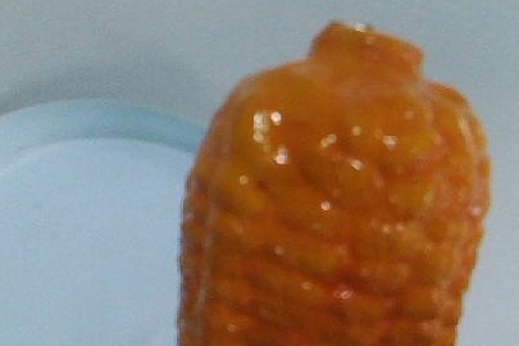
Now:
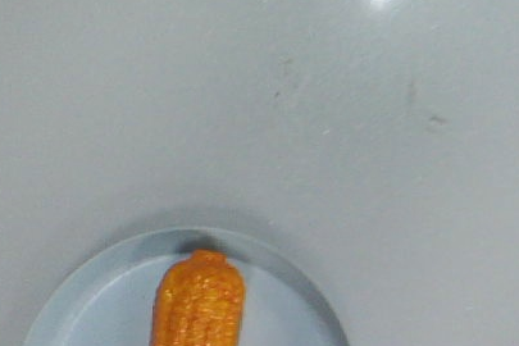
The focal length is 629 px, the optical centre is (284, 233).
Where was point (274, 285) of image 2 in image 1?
hidden
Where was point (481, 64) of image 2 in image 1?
out of view
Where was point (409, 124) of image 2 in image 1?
out of view
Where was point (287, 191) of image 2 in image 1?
[271, 18]
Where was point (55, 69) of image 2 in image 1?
out of view
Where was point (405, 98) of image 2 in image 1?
out of view
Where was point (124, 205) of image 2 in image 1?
[21, 47]
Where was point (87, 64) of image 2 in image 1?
out of view
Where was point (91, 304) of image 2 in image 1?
out of view
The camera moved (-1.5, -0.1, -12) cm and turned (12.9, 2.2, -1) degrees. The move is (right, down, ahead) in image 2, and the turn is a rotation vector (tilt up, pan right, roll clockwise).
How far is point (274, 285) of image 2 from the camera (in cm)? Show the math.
In image 1: hidden, so can't triangulate
Depth by eye ≈ 35.5 cm
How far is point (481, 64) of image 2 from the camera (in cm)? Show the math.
In image 1: out of view, so can't triangulate
Depth by eye ≈ 36.4 cm
